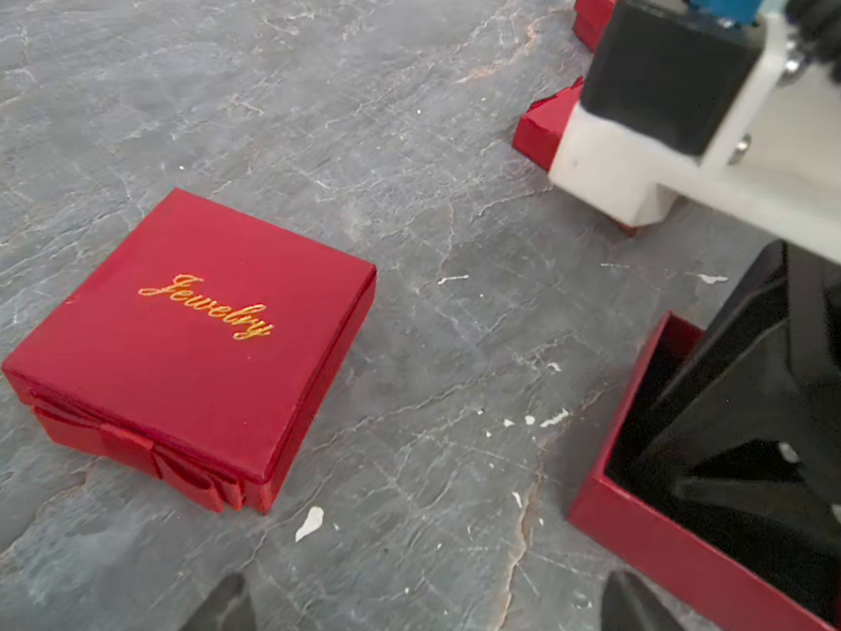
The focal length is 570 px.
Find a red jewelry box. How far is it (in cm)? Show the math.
Location: (173, 372)
Edges: (129, 465), (240, 212)
Size in pixels = √((240 − 129)² + (465 − 212)²) = 276 px
Actual size ≈ 8.9 cm
Depth = focal length × actual size ÷ size in pixels = 570 × 8.9 ÷ 276 = 18.4 cm
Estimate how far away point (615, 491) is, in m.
0.18
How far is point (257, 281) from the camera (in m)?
0.20
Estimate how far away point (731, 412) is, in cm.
14.8
